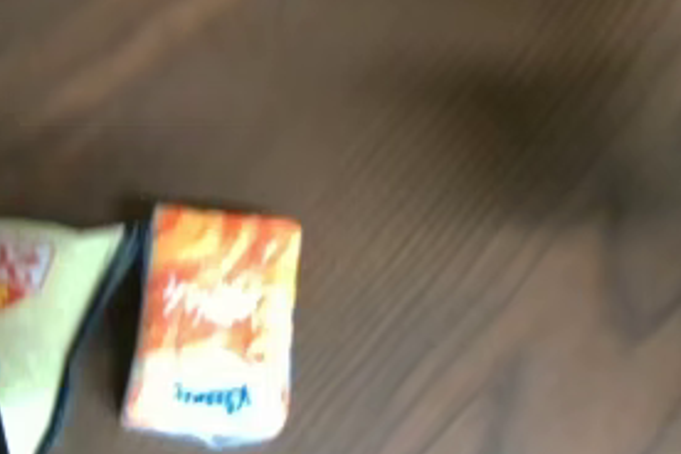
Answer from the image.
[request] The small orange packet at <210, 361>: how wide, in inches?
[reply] 2 inches
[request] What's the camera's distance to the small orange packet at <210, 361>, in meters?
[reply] 0.26 meters
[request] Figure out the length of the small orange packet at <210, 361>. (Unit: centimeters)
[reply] 7 centimeters
